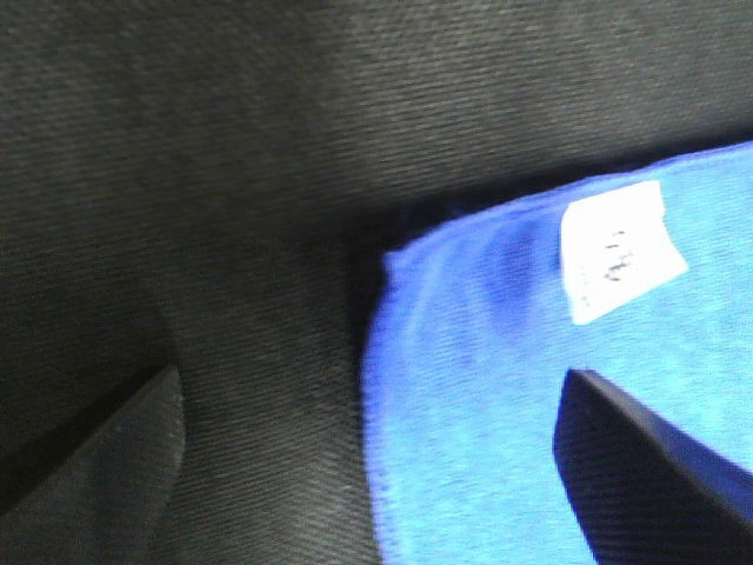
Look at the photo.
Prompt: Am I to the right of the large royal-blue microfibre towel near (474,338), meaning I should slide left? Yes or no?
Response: no

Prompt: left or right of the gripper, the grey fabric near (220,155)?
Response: left

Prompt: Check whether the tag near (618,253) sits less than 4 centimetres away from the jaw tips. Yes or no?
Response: no

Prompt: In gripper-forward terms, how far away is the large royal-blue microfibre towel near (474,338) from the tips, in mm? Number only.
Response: 24

